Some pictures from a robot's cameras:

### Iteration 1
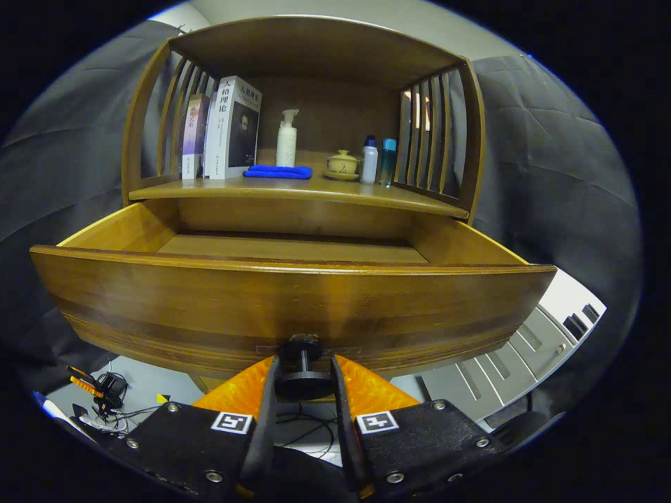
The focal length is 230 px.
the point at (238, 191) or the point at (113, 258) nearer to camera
point at (113, 258)
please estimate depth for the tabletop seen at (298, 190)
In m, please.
0.278
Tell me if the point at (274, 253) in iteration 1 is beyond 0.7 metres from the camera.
no

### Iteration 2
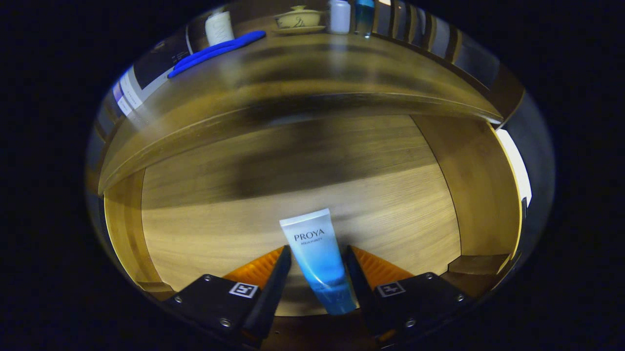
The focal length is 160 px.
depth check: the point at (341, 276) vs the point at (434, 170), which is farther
point at (434, 170)
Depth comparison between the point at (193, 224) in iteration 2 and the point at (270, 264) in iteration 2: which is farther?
point at (193, 224) in iteration 2
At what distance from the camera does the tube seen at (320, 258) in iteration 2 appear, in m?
0.116
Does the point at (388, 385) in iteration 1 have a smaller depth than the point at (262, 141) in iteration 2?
yes
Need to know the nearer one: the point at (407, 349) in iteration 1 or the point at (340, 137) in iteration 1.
point at (407, 349) in iteration 1
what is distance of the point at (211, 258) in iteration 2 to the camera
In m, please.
0.131
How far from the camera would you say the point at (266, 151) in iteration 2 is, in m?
0.175
